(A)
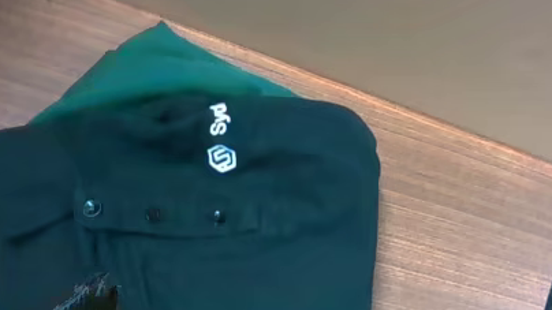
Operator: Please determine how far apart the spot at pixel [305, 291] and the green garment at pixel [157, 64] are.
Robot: I'd say 0.233 metres.
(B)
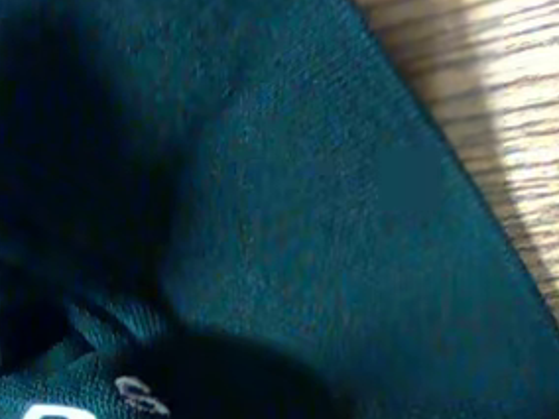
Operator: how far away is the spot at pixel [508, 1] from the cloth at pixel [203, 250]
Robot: ~0.062 metres
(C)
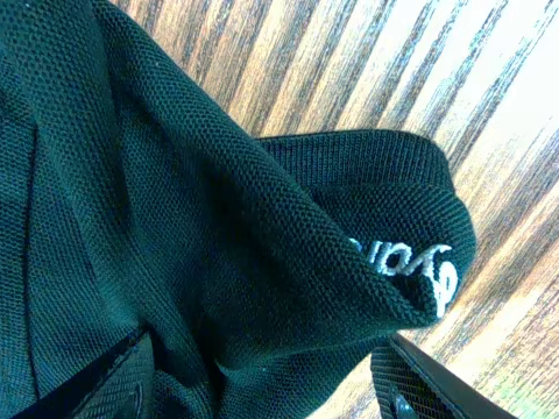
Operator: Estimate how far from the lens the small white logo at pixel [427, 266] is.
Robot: Approximately 0.069 metres.
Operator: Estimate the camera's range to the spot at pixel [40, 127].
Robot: Around 0.069 metres.
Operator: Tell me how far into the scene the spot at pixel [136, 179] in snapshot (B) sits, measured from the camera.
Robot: I'd estimate 0.103 metres.
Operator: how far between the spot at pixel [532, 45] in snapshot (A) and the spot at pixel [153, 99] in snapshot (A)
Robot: Approximately 0.322 metres.
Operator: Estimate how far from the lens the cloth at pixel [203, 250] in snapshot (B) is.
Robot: About 0.109 metres.
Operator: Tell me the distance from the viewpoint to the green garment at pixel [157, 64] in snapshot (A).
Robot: About 0.405 metres from the camera.
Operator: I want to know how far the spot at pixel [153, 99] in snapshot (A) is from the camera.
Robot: I'd say 0.378 metres.
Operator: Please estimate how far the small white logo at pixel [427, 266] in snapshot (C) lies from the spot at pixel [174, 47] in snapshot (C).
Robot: That's roughly 0.067 metres.
